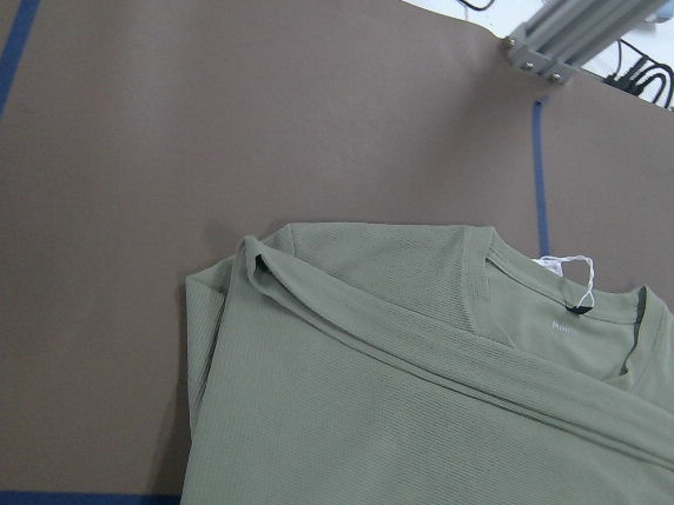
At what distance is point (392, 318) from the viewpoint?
1.204 ft

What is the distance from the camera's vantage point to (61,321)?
11.25 inches

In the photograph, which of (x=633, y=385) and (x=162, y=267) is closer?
(x=162, y=267)

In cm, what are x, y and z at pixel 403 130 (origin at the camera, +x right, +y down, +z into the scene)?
(5.1, -9.5, 42.5)

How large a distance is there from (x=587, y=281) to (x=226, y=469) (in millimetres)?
327

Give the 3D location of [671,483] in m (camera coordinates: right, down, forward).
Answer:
(0.258, 0.179, 0.418)

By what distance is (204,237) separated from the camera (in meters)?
0.33

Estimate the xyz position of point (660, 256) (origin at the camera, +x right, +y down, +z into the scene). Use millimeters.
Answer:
(300, 3, 507)

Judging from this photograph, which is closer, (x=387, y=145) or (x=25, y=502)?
(x=25, y=502)

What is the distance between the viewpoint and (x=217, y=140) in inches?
14.05

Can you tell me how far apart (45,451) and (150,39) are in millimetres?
255

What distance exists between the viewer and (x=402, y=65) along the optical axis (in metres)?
0.45

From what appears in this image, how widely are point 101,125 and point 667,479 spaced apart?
0.48 meters

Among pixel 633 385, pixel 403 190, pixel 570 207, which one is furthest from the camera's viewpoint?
pixel 570 207

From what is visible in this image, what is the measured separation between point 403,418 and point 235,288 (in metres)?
0.13

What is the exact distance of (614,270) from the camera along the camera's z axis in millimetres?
474

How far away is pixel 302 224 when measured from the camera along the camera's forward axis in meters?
0.36

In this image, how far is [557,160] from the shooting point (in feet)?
1.60

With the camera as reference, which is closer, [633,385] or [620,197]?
[633,385]

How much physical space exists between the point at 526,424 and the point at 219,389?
217 mm

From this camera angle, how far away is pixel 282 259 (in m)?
0.35

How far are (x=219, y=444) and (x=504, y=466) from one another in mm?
194

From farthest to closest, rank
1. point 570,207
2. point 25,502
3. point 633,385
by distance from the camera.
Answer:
point 570,207 > point 633,385 > point 25,502
